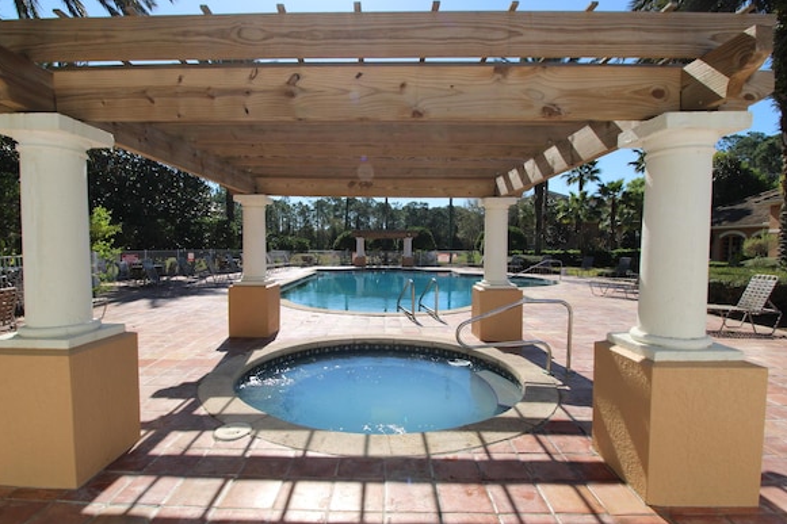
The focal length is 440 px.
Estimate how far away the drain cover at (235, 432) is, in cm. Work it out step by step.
Edge pixels: (213, 434), (252, 430)
Real size ≈ 34.1 cm
Size in the image = √((252 - 213)² + (434 - 430)²) = 39 px
Distance from the camera = focal length · real size / size in the image = 440 · 34.1 / 39 = 384.7 cm
